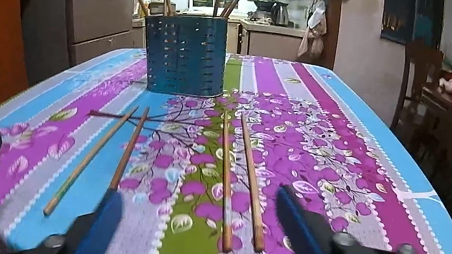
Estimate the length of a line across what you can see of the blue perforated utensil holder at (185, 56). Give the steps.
Actual span ≈ 14.1 cm
Edges: (146, 52), (225, 58)
Apparent span = √((225 - 146)² + (58 - 52)²) = 79 px
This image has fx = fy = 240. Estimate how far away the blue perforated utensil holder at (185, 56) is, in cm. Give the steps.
Distance from the camera = focal length · actual span / apparent span = 240 · 14.1 / 79 = 42.8 cm
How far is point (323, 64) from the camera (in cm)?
149.0
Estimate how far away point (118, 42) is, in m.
1.24
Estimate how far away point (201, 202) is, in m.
0.21
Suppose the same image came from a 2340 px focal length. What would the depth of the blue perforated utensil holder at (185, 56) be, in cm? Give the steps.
Distance from the camera = focal length · actual span / apparent span = 2340 · 14.1 / 79 = 417.6 cm
